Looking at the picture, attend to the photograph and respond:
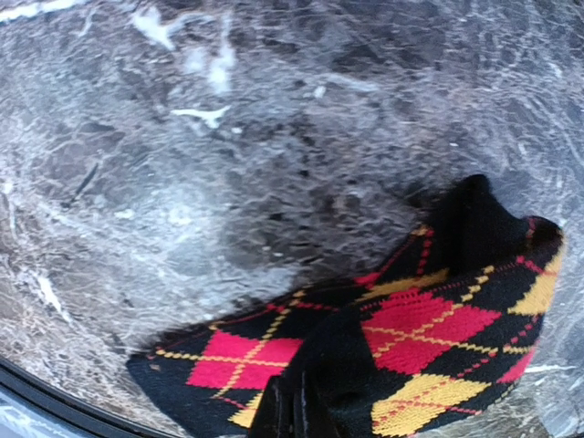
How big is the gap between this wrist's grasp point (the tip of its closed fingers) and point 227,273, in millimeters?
46

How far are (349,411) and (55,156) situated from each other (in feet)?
0.466

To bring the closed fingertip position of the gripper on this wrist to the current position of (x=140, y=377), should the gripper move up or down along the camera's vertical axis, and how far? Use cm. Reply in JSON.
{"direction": "down", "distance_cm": 2.0}

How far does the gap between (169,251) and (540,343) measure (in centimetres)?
21.2

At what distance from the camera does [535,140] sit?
0.316ft

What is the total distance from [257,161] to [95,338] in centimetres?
11.6

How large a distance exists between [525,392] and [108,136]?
0.288m

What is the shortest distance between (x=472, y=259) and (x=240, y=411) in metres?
0.122

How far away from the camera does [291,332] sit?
0.377 ft

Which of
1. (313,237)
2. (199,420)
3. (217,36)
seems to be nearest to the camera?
(217,36)

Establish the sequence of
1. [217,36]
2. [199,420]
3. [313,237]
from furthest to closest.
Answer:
[199,420] → [313,237] → [217,36]

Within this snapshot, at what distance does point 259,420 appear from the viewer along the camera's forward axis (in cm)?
6.2

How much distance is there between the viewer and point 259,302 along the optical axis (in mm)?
118

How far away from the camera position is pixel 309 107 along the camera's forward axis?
9.3 centimetres

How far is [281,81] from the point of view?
0.297 feet

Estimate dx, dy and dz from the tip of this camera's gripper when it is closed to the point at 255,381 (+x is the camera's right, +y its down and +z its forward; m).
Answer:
(-0.015, 0.018, 0.033)

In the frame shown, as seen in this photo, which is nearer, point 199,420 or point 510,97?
point 510,97

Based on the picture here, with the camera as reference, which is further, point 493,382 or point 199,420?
point 199,420

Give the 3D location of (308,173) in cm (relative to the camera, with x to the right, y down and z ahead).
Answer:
(0.8, -1.5, 10.1)

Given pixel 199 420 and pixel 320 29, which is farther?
pixel 199 420

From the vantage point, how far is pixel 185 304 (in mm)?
118

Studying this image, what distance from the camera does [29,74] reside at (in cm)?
8.3

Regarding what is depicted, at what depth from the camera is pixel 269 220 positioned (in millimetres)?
106

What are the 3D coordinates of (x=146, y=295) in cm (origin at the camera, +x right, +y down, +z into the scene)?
(-5.6, 3.0, 11.6)

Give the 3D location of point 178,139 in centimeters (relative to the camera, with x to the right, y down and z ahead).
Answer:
(-3.4, -2.6, 9.6)

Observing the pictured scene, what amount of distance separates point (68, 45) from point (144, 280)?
0.311ft

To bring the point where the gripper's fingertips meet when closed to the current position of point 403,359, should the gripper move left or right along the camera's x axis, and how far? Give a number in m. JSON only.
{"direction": "right", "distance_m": 0.035}
